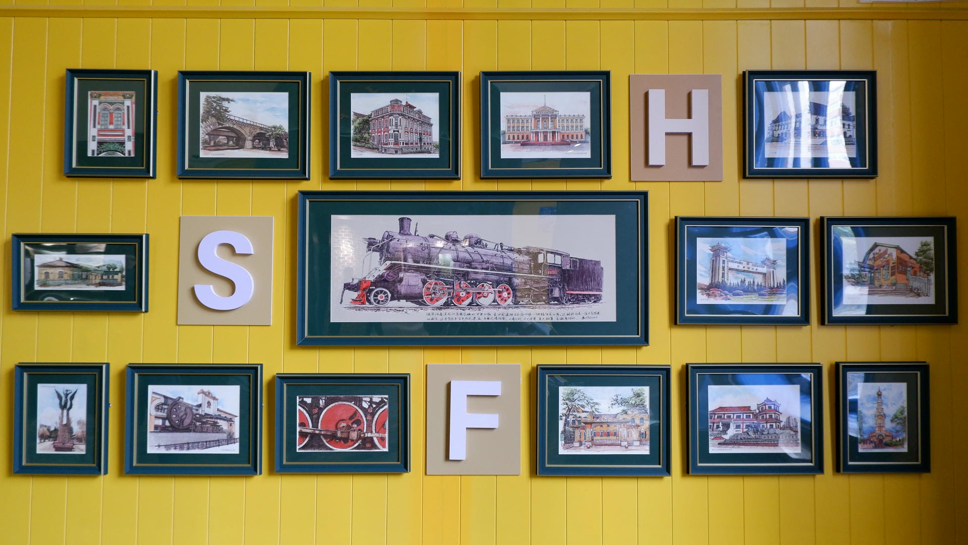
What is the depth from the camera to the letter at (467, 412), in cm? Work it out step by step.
Edges: (473, 363), (473, 475)
Physical size across the view ≈ 29.4 cm
Apparent size = 475 - 363 = 112 px
Focal length ≈ 670 px
Depth = focal length · physical size / apparent size = 670 · 29.4 / 112 = 175.9 cm
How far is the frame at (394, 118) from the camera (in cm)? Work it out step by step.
Edges: (330, 125), (460, 125)
Physical size across the view ≈ 39.7 cm
Apparent size = 460 - 330 = 130 px
Depth = focal length · physical size / apparent size = 670 · 39.7 / 130 = 204.6 cm
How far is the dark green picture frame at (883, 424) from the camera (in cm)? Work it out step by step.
Edges: (883, 362), (883, 472)
Physical size across the view ≈ 33.1 cm
Apparent size = 472 - 362 = 110 px
Depth = focal length · physical size / apparent size = 670 · 33.1 / 110 = 201.6 cm
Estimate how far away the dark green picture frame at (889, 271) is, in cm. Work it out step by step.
Edges: (821, 270), (956, 270)
Physical size across the view ≈ 41.0 cm
Apparent size = 956 - 821 = 135 px
Depth = focal length · physical size / apparent size = 670 · 41.0 / 135 = 203.5 cm
